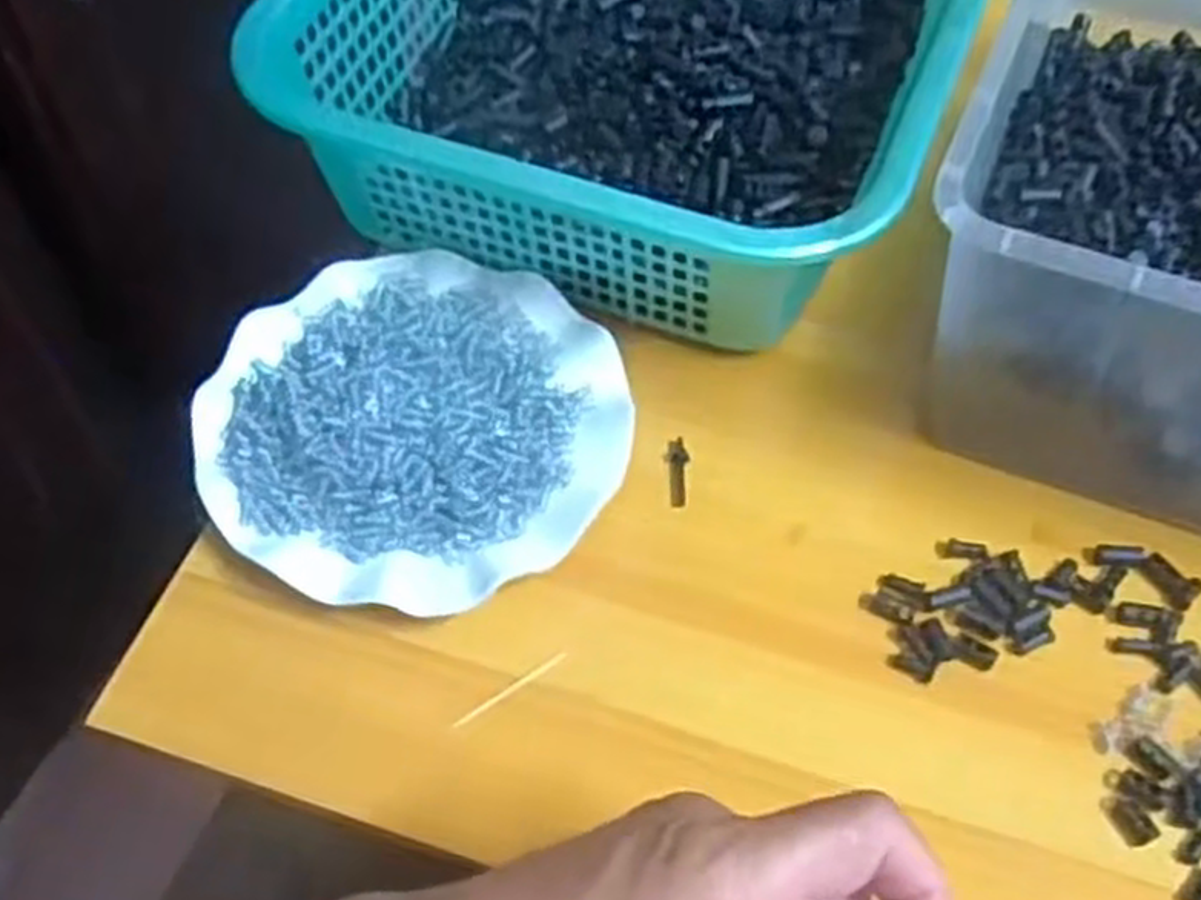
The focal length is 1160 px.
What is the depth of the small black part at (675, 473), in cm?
51.4
